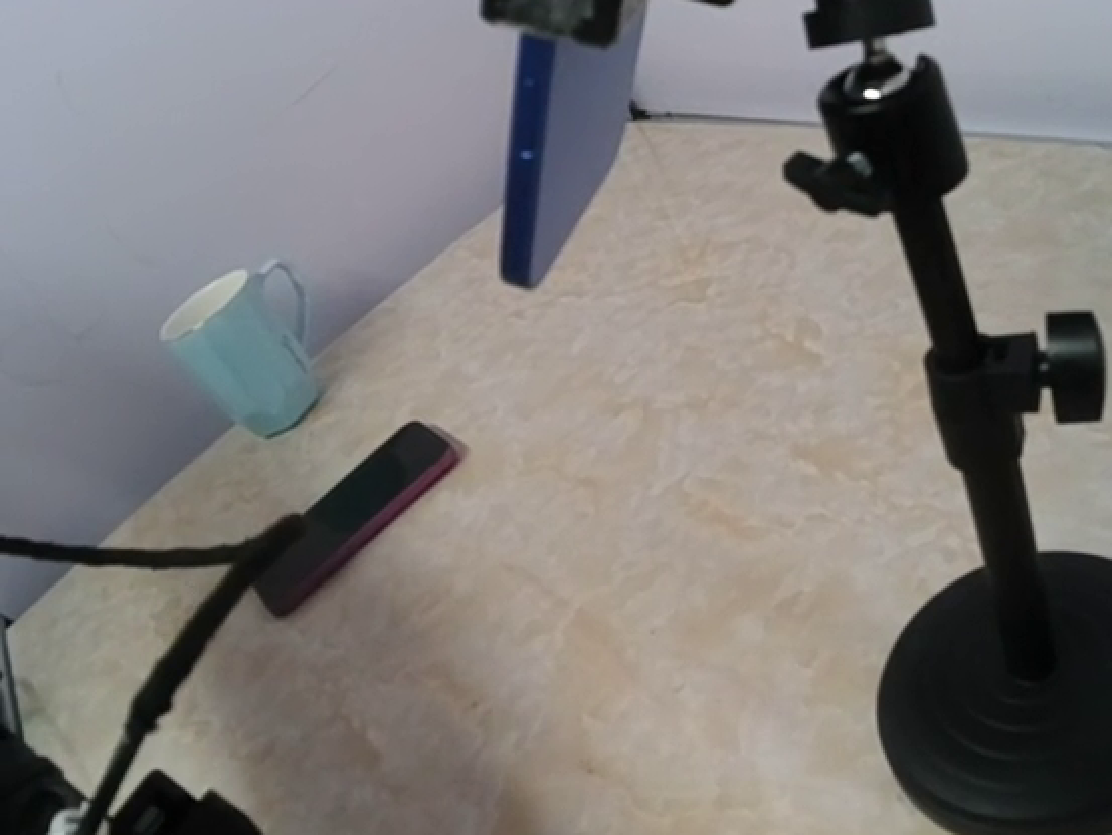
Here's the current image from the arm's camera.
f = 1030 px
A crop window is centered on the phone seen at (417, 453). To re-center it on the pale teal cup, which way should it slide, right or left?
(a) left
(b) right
(a)
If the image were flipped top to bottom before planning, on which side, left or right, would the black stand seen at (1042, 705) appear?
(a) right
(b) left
(a)
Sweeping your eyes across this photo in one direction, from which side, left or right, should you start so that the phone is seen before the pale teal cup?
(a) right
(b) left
(a)
